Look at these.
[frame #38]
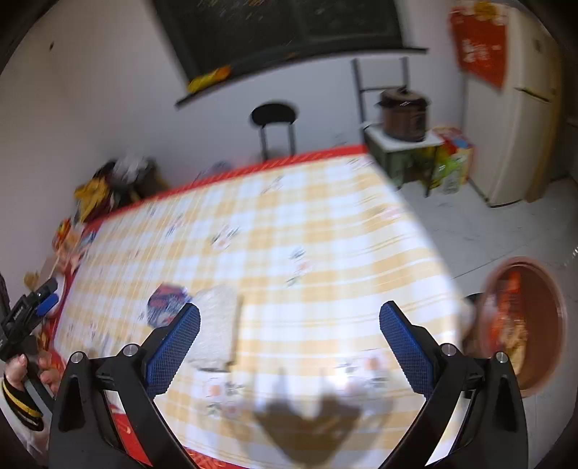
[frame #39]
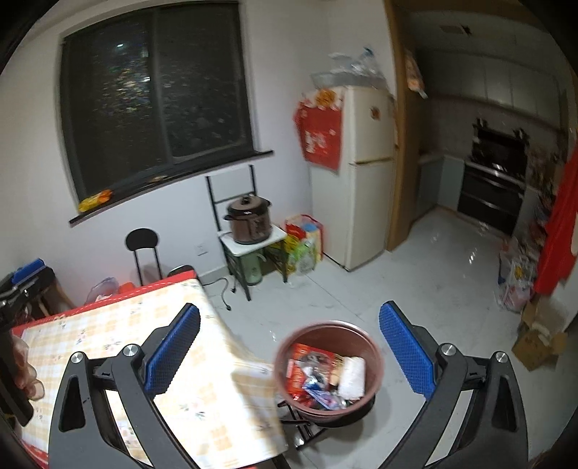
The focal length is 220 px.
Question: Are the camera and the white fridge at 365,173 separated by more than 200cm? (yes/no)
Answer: No

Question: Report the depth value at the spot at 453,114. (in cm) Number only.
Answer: 210.0

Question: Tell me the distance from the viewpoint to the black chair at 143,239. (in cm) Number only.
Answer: 103.1

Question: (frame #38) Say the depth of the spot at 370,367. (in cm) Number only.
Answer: 22.0

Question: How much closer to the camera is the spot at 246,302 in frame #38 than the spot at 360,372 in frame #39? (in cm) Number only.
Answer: 13.8

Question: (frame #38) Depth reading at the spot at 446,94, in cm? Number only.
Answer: 99.7

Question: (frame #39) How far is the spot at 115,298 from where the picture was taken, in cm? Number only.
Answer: 62.0

